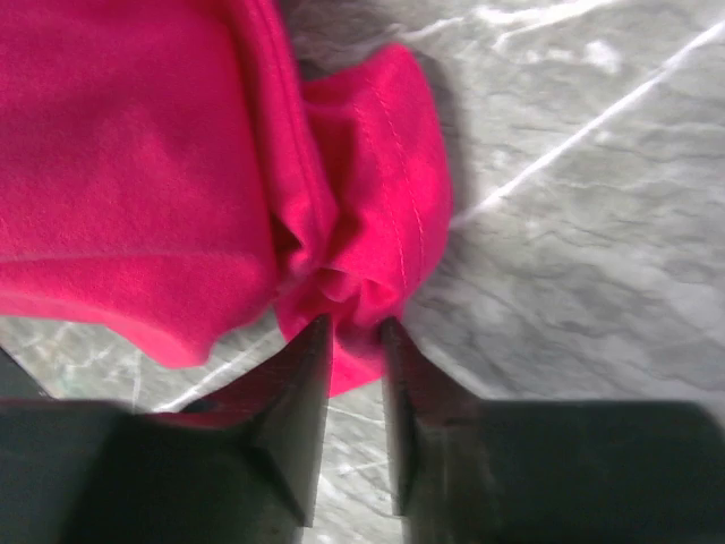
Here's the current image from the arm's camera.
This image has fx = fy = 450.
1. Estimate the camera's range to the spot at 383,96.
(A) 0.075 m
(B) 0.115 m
(B) 0.115 m
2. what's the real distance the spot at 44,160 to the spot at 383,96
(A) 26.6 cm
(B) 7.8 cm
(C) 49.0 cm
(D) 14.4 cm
(B) 7.8 cm
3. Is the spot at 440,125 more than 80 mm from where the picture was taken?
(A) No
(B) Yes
(B) Yes
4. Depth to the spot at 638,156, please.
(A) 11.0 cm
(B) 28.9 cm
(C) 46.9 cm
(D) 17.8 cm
(A) 11.0 cm
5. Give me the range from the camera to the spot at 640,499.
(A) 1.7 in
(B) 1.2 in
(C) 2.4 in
(B) 1.2 in
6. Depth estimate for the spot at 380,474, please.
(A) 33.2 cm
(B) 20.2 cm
(B) 20.2 cm
